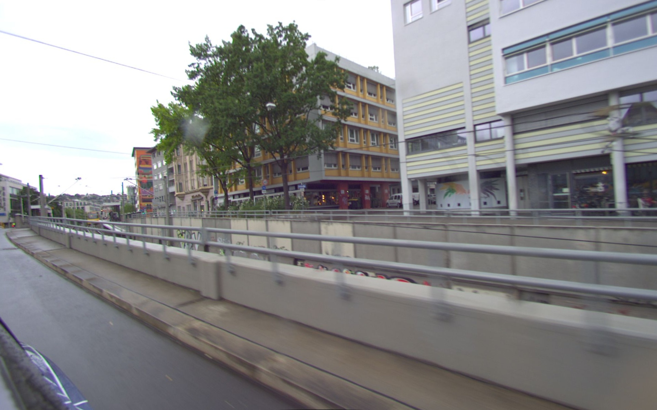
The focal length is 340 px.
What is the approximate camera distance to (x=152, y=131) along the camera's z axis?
42373 mm

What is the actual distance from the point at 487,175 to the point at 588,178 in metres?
6.51

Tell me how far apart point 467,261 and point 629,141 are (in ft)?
41.8

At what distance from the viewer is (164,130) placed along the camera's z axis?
40.5m

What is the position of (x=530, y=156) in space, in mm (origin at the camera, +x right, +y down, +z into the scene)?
(11774, -2610, 19383)

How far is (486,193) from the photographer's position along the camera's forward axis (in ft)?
79.1

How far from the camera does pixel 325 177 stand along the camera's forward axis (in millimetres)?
38019

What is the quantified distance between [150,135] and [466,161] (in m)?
37.6

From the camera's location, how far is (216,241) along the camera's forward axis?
2203 centimetres

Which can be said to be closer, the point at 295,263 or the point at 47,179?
the point at 295,263

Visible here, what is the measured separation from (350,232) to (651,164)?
50.9 ft

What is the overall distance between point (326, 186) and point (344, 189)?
7.16 m

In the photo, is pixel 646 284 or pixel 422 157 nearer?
pixel 646 284

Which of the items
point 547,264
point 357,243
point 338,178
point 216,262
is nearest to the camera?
point 547,264

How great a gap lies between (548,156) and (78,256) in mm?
21888

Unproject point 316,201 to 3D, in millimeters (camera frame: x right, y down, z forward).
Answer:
(-961, -338, 44821)

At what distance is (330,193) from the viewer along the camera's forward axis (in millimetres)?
45230

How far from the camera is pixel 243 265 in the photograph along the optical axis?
19630 millimetres

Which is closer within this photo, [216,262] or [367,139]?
[216,262]

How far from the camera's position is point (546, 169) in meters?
19.6

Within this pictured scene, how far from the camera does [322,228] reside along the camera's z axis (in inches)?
592

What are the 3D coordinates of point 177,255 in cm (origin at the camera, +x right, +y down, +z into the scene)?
(-1156, 397, 2702)

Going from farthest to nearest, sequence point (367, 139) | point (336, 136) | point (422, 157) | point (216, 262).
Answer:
1. point (367, 139)
2. point (336, 136)
3. point (422, 157)
4. point (216, 262)
